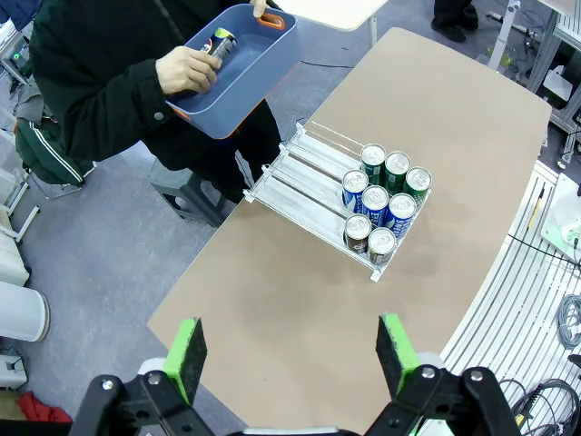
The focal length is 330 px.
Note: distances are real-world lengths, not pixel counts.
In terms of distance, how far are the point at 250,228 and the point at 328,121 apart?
0.355 m

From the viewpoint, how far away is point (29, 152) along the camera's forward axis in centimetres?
156.2

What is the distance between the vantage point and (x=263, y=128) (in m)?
1.063

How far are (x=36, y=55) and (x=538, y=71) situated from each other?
2227 mm

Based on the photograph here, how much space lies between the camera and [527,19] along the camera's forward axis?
1972 millimetres

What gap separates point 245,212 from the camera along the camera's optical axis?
0.808 m

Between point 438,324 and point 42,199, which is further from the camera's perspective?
point 42,199

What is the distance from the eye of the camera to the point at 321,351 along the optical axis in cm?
66.5

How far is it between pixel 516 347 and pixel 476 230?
1.174ft

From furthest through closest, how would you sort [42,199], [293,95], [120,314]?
[42,199] → [293,95] → [120,314]

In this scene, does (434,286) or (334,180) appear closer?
(434,286)

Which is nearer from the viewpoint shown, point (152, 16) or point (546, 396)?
point (152, 16)

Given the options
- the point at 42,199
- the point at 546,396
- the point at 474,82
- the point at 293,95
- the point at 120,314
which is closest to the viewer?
the point at 546,396

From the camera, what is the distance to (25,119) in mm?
1441

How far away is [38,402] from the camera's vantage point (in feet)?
5.098

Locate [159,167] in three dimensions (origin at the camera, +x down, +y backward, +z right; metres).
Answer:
(-0.264, -1.519, -0.656)

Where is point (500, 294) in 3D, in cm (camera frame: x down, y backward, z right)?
(19.8, -73.1, 56.0)

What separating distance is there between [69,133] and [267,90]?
1.417ft

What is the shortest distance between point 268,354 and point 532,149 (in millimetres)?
868

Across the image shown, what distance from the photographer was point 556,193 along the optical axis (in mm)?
765

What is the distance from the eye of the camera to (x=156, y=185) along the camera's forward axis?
1.506 m

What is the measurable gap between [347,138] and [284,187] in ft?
0.685

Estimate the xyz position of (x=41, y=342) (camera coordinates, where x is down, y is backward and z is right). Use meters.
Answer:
(0.888, -1.749, -1.816)
